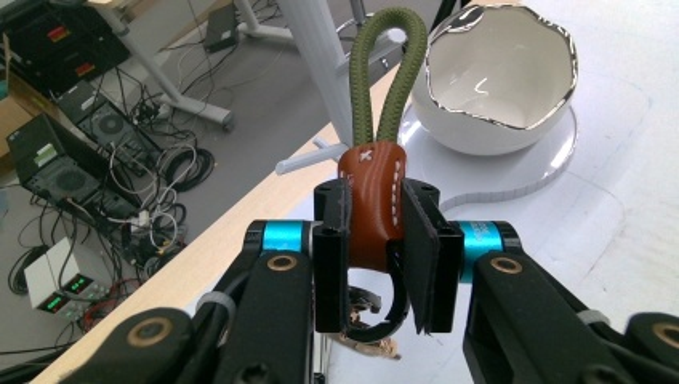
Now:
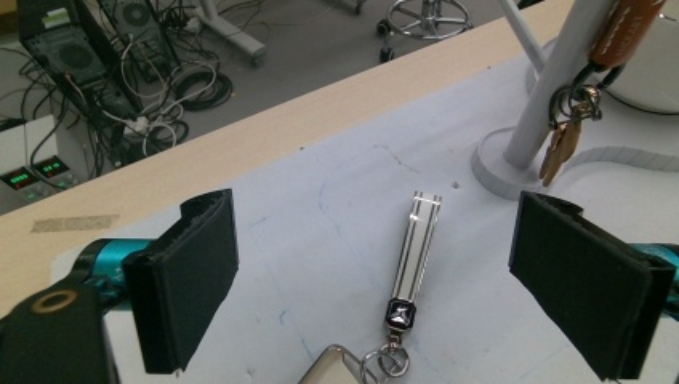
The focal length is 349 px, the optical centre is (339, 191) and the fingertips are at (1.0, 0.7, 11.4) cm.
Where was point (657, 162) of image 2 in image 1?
[495, 197]
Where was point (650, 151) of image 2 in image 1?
[486, 191]
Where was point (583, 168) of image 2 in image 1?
[449, 213]
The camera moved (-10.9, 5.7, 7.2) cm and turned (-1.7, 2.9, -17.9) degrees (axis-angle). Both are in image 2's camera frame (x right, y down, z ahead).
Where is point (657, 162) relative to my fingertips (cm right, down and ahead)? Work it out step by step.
Same point in image 1: (495, 197)
Lens distortion: small
Without the rotation = (495, 197) rotated by (1.7, -2.9, 17.9) degrees = (467, 231)
Shift in x = 467 - 657 = -190 px
Pixels from centre = 467 - 339 = 128 px
Depth = (focal length * move right - pixels from centre * move ahead) / shift = (349 * (-10.9) - 128 * 7.2) / (-190) = (-3804.1 - 921.6) / (-190) = -4725.7 / (-190) = 24.9 cm
Right of the camera: about 22.9 cm
Down from the camera: about -2.1 cm
From the fingertips = (right, down, depth) - fingertips = (22.9, -2.1, 24.9) - (1.0, 0.7, 11.4) = (21.9, -2.8, 13.5) cm
Would the fingertips close on that exact spot? no
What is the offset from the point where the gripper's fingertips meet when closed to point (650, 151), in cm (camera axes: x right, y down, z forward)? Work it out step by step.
Same point in image 1: (486, 191)
Lens distortion: small
Without the rotation = (486, 191) rotated by (1.7, -2.9, 17.9) degrees = (460, 222)
Shift in x = 460 - 650 = -190 px
Pixels from centre = 460 - 339 = 121 px
Depth = (focal length * move right - pixels from centre * move ahead) / shift = (349 * (-10.9) - 121 * 7.2) / (-190) = (-3804.1 - 871.2) / (-190) = -4675.3 / (-190) = 24.6 cm
Right of the camera: about 22.2 cm
Down from the camera: about -2.9 cm
From the fingertips = (right, down, depth) - fingertips = (22.2, -2.9, 24.6) - (1.0, 0.7, 11.4) = (21.2, -3.6, 13.2) cm
Would the fingertips close on that exact spot? no
